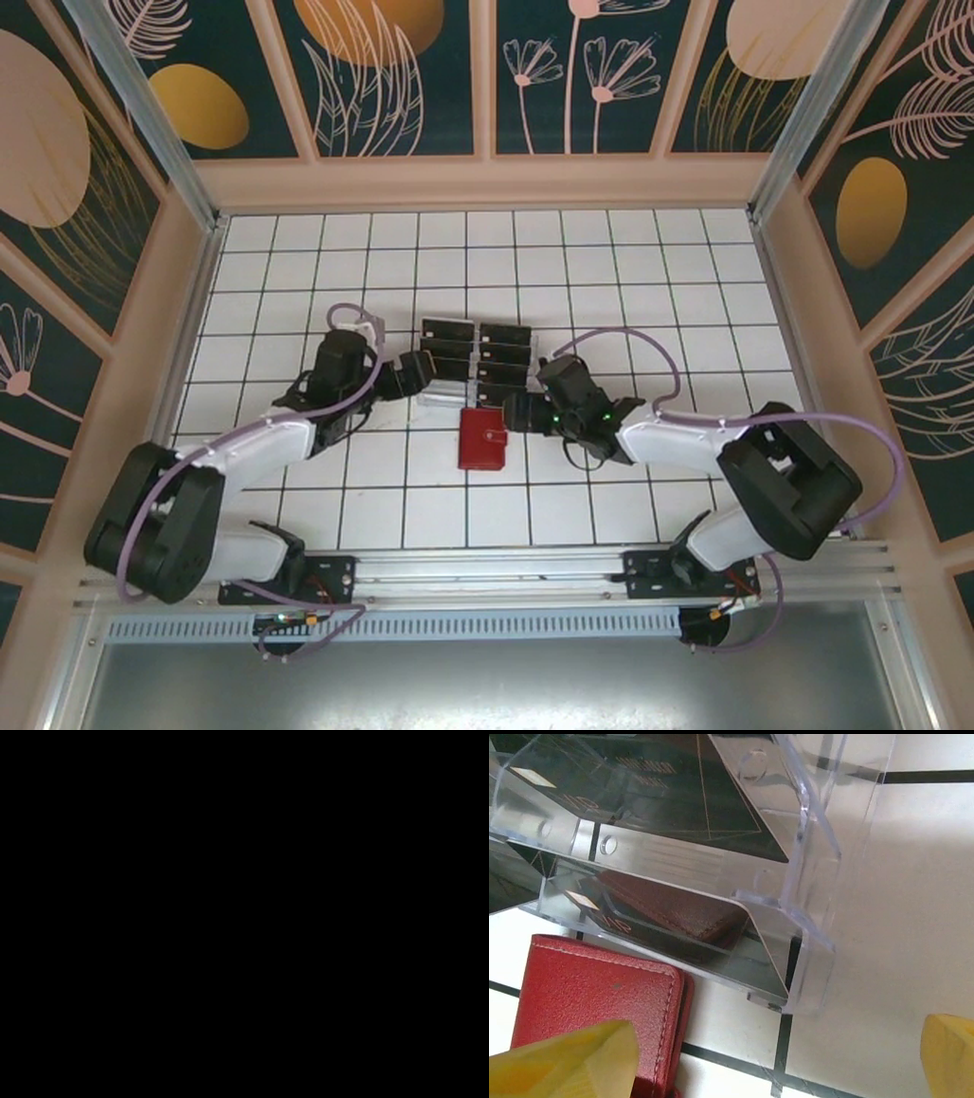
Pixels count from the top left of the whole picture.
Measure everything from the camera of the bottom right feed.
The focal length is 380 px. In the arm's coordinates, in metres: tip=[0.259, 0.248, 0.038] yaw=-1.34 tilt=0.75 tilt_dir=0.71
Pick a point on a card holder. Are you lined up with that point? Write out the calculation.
Card holder: at (600, 996)
Spot straight below the gripper: (812, 1022)
Gap right in the picture ≈ -0.075 m
Gap up in the picture ≈ 0.008 m
Picture right, in the arm's axes = (cos(yaw), sin(yaw)) = (cos(-1.34), sin(-1.34)) = (0.229, -0.973)
Picture up, in the arm's axes = (-sin(yaw), cos(yaw)) = (0.973, 0.229)
Move = gap right × picture right + gap up × picture up = -0.075 × (0.229, -0.973) + 0.008 × (0.973, 0.229) = (-0.009, 0.075) m
Target = tip + move = (0.259, 0.248) + (-0.009, 0.075) = (0.250, 0.323) m
Length of the move = √((-0.009)² + 0.075²) = 0.076 m
Lined up (within 0.02 m)? 0.076 ≥ 0.02, so no
